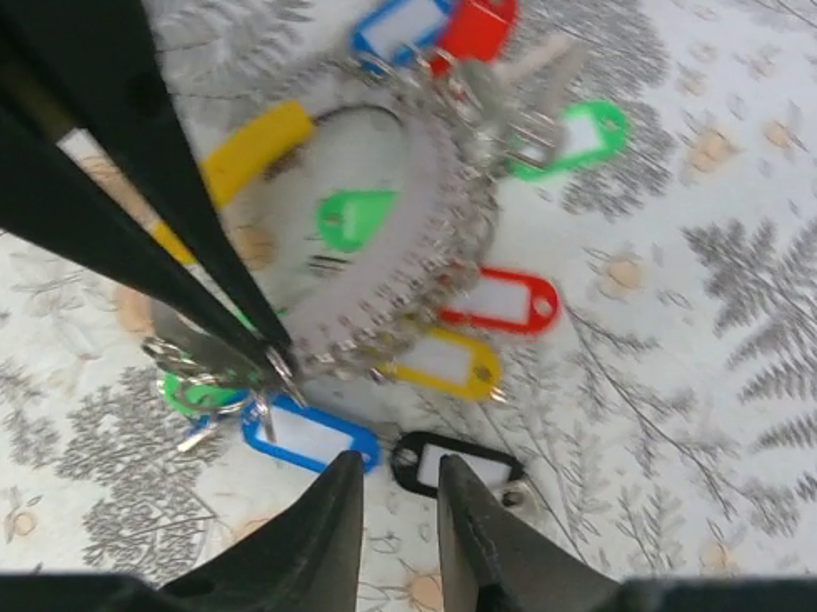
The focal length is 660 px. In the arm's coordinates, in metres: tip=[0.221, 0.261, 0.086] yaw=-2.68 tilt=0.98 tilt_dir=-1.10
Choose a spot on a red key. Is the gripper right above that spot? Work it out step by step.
Red key: at (484, 14)
Where the gripper would land: (404, 465)
Offset right in the picture ≈ 0.029 m
Offset up in the picture ≈ 0.166 m
Picture right, in the arm's axes = (cos(yaw), sin(yaw)) = (cos(-2.68), sin(-2.68)) = (-0.895, -0.445)
Picture up, in the arm's axes = (-sin(yaw), cos(yaw)) = (0.445, -0.895)
Move = offset right · picture right + offset up · picture up = 0.029 · (-0.895, -0.445) + 0.166 · (0.445, -0.895) = (0.048, -0.161) m
Target = tip + move = (0.221, 0.261) + (0.048, -0.161) = (0.269, 0.100) m
Length of the move = √(0.048² + (-0.161)²) = 0.168 m
Lined up (within 0.02 m)? 0.168 ≥ 0.02, so no
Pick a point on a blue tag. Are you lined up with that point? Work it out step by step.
Blue tag: at (314, 437)
Where the gripper would land: (404, 465)
Offset right in the picture ≈ -0.031 m
Offset up in the picture ≈ 0.009 m
Picture right, in the arm's axes = (cos(yaw), sin(yaw)) = (cos(-2.68), sin(-2.68)) = (-0.895, -0.445)
Picture up, in the arm's axes = (-sin(yaw), cos(yaw)) = (0.445, -0.895)
Move = offset right · picture right + offset up · picture up = -0.031 · (-0.895, -0.445) + 0.009 · (0.445, -0.895) = (0.032, 0.006) m
Target = tip + move = (0.221, 0.261) + (0.032, 0.006) = (0.253, 0.267) m
Length of the move = √(0.032² + 0.006²) = 0.033 m
Lined up (within 0.02 m)? 0.033 ≥ 0.02, so no
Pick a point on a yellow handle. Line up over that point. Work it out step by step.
Yellow handle: at (457, 364)
Where the gripper would land: (404, 465)
Offset right in the picture ≈ 0.019 m
Offset up in the picture ≈ 0.035 m
Picture right, in the arm's axes = (cos(yaw), sin(yaw)) = (cos(-2.68), sin(-2.68)) = (-0.895, -0.445)
Picture up, in the arm's axes = (-sin(yaw), cos(yaw)) = (0.445, -0.895)
Move = offset right · picture right + offset up · picture up = 0.019 · (-0.895, -0.445) + 0.035 · (0.445, -0.895) = (-0.001, -0.040) m
Target = tip + move = (0.221, 0.261) + (-0.001, -0.040) = (0.220, 0.221) m
Length of the move = √((-0.001)² + (-0.040)²) = 0.040 m
Lined up before moving (within 0.02 m)? 0.040 ≥ 0.02, so no
